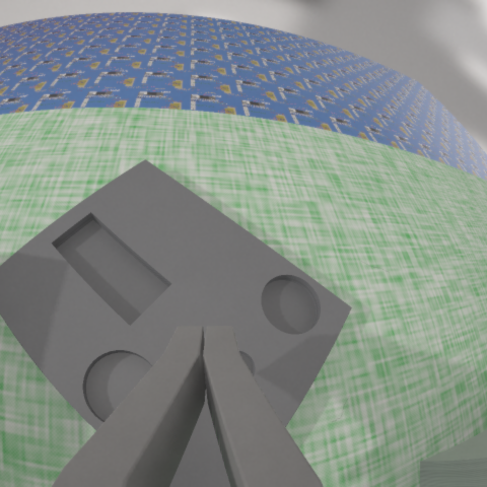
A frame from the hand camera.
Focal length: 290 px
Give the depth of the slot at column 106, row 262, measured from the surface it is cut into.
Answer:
about 7mm
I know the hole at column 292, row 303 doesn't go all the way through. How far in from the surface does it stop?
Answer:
about 7mm
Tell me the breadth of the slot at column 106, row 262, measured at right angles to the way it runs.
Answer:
about 31mm
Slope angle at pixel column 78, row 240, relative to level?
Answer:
about 0 deg
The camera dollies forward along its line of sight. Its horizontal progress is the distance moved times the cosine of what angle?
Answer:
about 53 deg
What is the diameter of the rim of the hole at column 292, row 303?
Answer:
about 36mm
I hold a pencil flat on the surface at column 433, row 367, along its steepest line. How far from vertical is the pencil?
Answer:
about 90 deg
